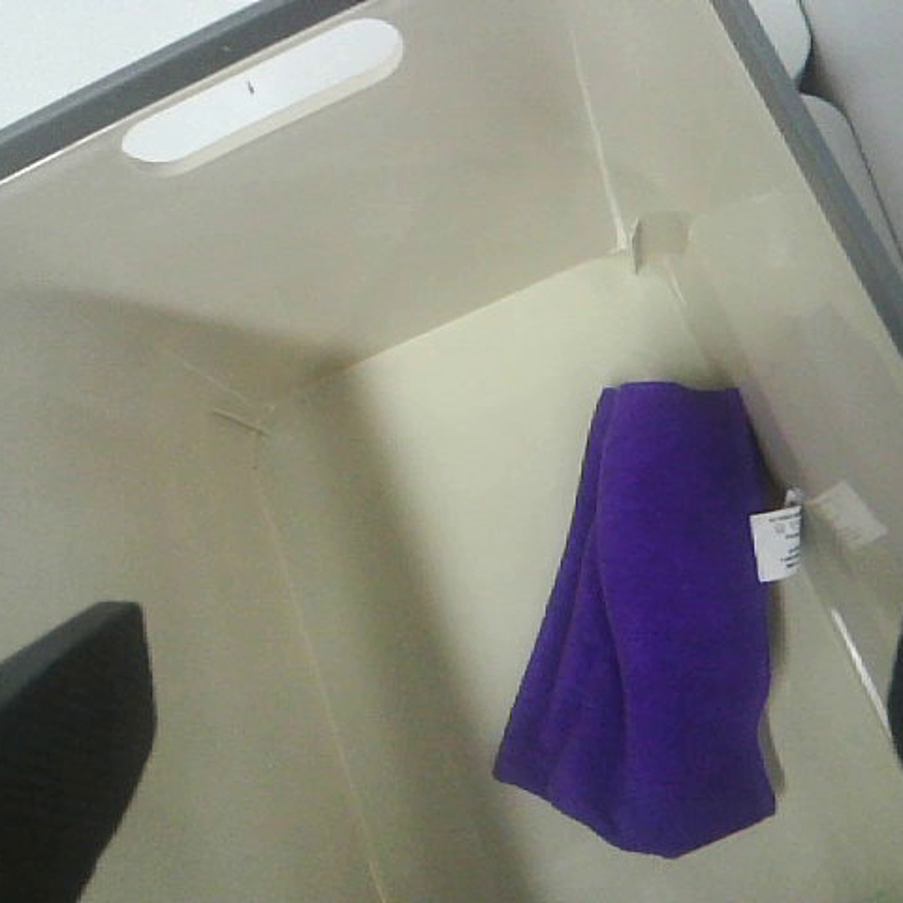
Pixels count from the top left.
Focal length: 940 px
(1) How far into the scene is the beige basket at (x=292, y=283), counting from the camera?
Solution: 14.1 inches
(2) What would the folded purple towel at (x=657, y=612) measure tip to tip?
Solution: 6.8 inches
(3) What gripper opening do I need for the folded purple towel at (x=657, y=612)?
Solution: 3.6 inches
